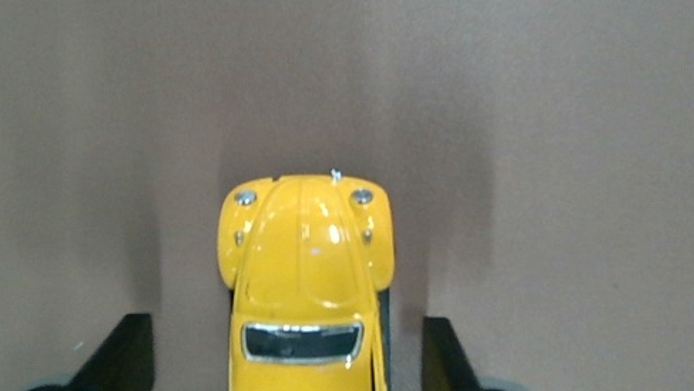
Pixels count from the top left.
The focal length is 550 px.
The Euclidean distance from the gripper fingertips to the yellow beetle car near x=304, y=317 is 3.9 centimetres.
